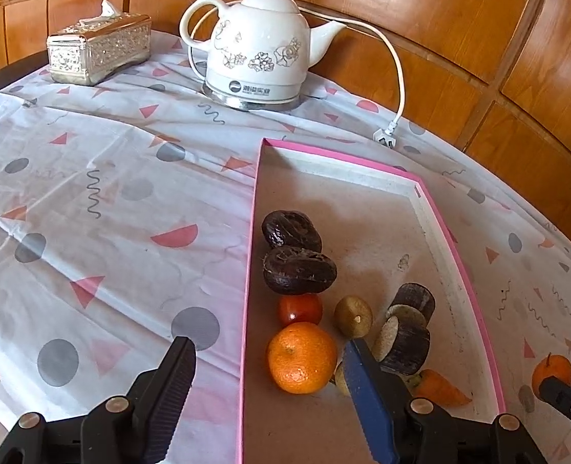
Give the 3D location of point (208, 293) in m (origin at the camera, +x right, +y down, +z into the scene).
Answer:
(-0.052, 0.041, 0.205)

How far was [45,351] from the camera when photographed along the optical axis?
0.14m

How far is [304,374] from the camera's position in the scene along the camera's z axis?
0.491 ft

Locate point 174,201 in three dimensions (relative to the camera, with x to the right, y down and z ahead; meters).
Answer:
(-0.095, -0.028, 0.260)

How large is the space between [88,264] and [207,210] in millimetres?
109

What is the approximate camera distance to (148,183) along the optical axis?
0.880 ft

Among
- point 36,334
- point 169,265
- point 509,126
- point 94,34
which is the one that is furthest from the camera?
point 509,126

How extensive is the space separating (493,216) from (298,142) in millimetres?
297

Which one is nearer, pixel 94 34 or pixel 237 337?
pixel 237 337

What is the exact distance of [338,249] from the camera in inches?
10.32

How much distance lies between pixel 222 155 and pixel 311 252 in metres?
0.18

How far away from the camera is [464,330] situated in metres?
0.23

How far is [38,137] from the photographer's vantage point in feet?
0.94

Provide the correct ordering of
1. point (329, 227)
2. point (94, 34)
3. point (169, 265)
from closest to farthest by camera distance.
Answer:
point (169, 265) < point (329, 227) < point (94, 34)

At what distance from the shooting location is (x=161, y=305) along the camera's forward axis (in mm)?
188

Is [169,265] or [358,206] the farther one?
[358,206]

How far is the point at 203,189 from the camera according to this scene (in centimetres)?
27.9

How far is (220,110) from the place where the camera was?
377mm

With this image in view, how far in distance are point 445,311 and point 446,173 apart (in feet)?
0.91

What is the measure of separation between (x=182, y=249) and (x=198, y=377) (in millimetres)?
98

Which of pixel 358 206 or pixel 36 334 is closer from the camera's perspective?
pixel 36 334

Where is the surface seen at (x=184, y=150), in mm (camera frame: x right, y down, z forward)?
(-104, -87, 309)

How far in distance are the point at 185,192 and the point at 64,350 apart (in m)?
0.17
